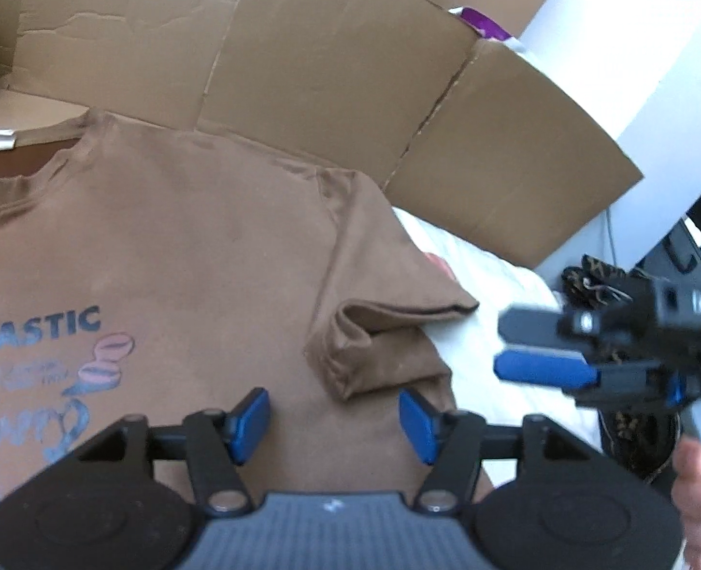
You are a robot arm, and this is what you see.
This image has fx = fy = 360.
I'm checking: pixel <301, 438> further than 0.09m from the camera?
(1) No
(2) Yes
2
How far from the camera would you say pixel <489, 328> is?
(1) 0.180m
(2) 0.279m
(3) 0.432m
2
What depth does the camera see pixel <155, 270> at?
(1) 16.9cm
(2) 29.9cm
1
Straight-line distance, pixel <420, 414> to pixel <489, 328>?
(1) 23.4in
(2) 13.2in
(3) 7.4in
3
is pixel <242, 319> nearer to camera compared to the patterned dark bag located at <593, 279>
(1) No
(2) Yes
2
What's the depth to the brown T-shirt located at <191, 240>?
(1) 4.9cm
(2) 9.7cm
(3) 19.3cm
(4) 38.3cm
3
